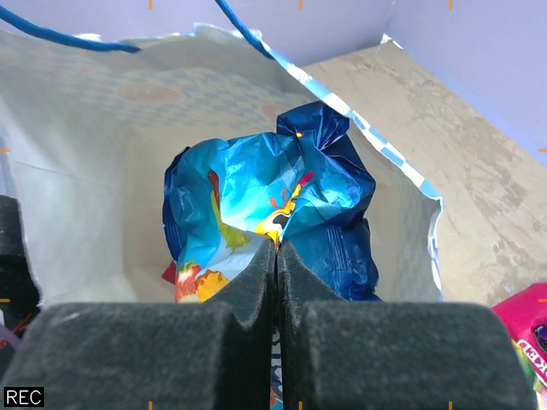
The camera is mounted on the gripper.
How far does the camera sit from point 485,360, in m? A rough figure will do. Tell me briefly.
Maybe 0.03 m.
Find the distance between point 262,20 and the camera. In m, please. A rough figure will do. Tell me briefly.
0.60 m or so.
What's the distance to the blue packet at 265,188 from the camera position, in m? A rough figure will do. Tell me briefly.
Somewhere near 0.16 m.
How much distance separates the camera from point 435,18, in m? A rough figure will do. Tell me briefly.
0.66 m or so.
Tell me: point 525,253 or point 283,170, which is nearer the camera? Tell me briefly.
Looks like point 283,170.
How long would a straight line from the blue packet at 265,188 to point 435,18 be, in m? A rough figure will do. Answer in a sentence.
My estimate is 0.70 m.
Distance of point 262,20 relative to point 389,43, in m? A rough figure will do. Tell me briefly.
About 0.32 m.
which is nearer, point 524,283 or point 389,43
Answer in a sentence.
Point 524,283 is closer.
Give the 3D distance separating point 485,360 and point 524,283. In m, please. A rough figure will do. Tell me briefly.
About 0.53 m.
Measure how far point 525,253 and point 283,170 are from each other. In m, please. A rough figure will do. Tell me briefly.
Approximately 0.48 m.
